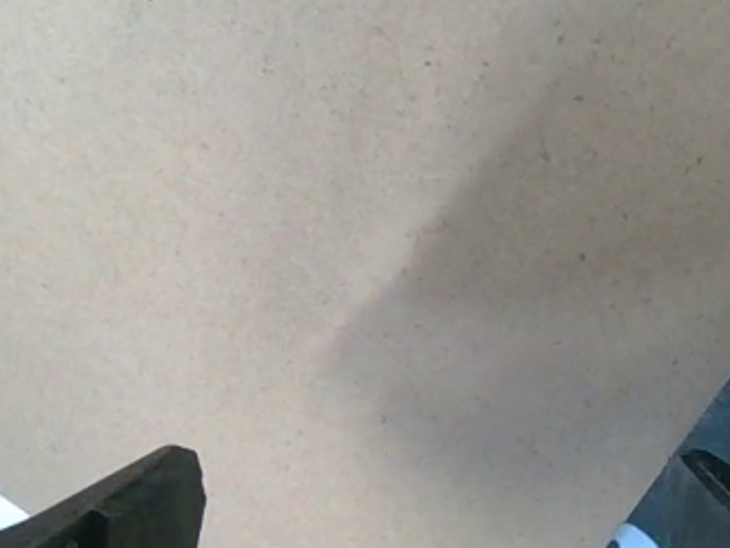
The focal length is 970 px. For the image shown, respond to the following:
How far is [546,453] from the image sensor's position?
165mm

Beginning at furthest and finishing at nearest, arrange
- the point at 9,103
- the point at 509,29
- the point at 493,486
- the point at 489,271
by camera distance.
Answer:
the point at 9,103, the point at 493,486, the point at 489,271, the point at 509,29

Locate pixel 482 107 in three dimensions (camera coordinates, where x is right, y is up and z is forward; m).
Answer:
(0.017, 0.024, 0.141)

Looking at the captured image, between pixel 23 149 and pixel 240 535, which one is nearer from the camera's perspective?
pixel 23 149

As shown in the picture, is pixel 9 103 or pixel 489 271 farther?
pixel 9 103

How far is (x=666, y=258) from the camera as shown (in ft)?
0.445

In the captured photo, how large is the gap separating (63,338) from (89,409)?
20 mm

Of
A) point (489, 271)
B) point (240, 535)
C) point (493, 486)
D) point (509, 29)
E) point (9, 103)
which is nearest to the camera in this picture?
point (509, 29)

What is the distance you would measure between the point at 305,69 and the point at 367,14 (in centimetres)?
1.6

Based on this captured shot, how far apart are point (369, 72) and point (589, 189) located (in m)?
0.038

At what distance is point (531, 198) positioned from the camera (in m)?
0.144

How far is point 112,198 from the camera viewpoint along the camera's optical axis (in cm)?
19.4

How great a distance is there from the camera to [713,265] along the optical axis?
132 millimetres

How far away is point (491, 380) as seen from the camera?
6.44 inches

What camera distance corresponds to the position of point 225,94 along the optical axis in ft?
0.548

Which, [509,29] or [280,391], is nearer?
[509,29]

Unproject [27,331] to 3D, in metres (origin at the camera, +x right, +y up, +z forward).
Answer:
(-0.078, -0.014, 0.234)

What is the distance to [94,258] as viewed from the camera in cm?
20.6

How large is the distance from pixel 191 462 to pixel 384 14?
2.86 inches

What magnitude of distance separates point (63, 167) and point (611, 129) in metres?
0.114

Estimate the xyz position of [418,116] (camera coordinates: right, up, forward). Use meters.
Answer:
(0.009, 0.024, 0.148)

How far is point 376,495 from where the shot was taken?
0.195 meters

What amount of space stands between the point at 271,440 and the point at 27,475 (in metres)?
0.097
